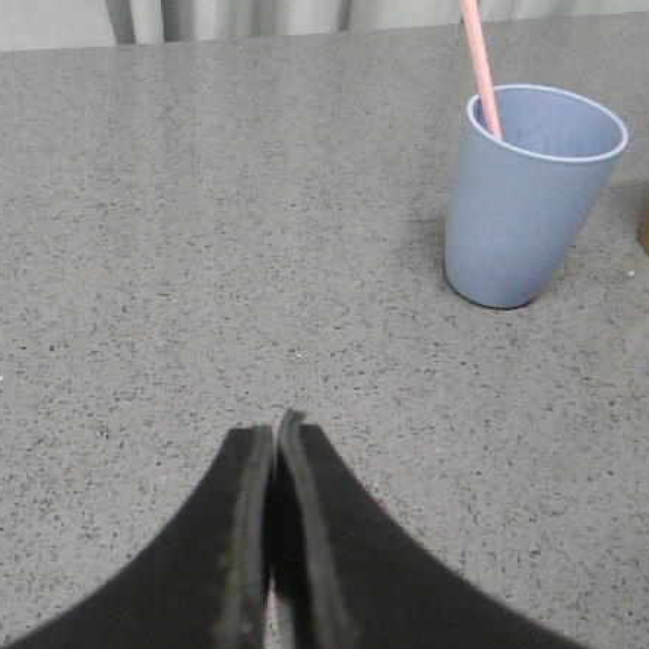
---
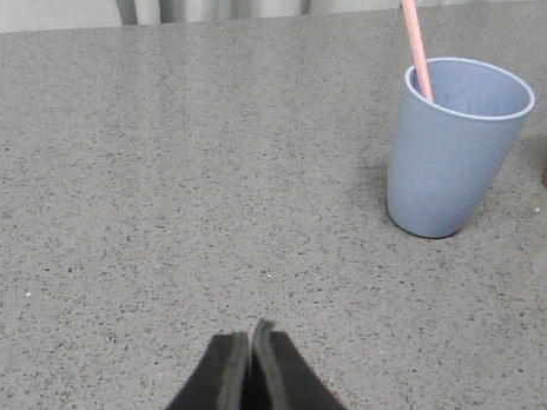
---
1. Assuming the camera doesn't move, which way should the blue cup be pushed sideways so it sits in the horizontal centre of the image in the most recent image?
Left.
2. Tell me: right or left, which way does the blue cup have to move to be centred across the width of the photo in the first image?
Left.
